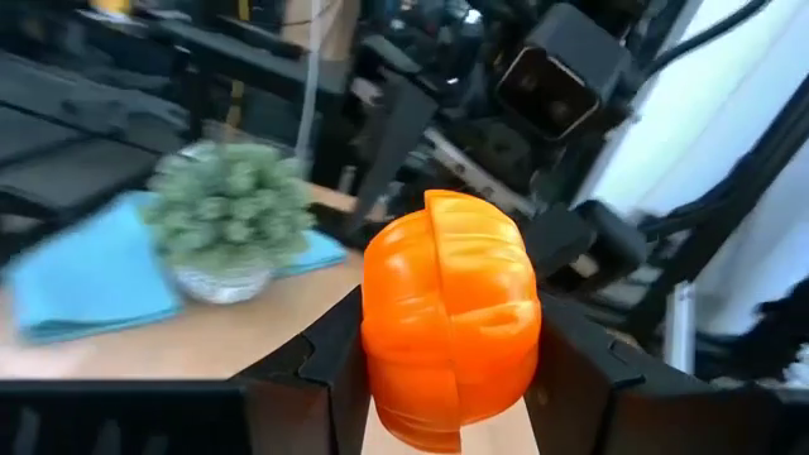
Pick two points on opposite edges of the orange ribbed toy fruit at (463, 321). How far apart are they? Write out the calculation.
Actual span: about 3.5 cm
Edges: (363, 321), (540, 321)
Span in pixels = 540 - 363 = 177 px
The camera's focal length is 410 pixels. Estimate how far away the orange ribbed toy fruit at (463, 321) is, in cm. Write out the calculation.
Distance from the camera = focal length * actual span / span in pixels = 410 * 3.5 / 177 = 8.1 cm
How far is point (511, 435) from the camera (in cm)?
37.3
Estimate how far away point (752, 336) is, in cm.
66.3
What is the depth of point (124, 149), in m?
2.284
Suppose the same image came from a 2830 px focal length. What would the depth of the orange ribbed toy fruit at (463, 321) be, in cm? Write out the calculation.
Distance from the camera = focal length * actual span / span in pixels = 2830 * 3.5 / 177 = 56.0 cm
